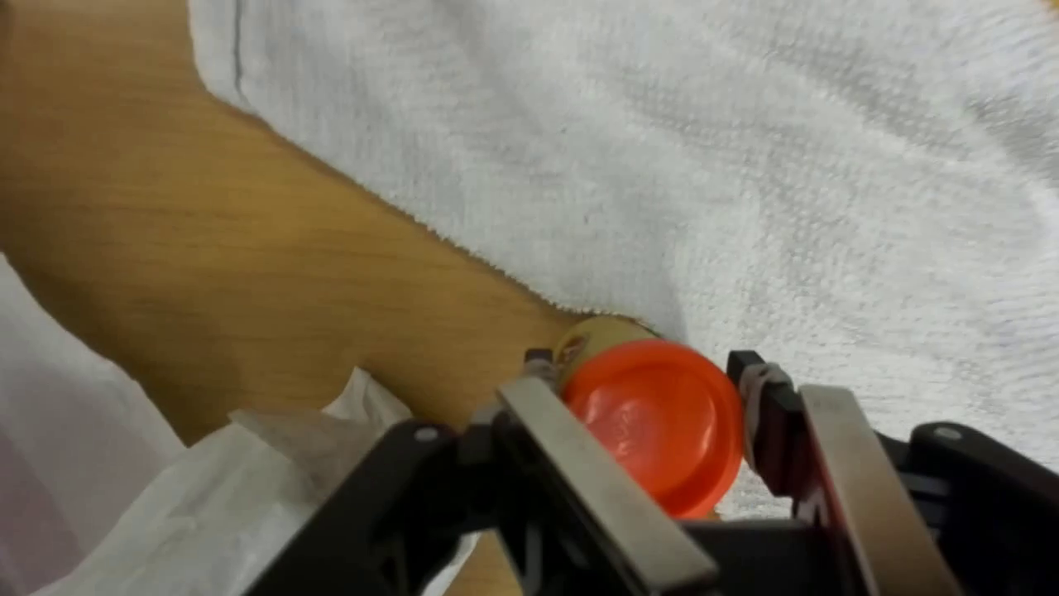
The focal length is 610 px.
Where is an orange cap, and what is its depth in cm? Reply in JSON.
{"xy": [652, 396], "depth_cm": 15.9}
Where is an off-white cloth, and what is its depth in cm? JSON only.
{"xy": [751, 172], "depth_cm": 21.4}
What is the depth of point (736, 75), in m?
0.211
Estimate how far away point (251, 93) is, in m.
0.200
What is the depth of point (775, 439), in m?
0.140
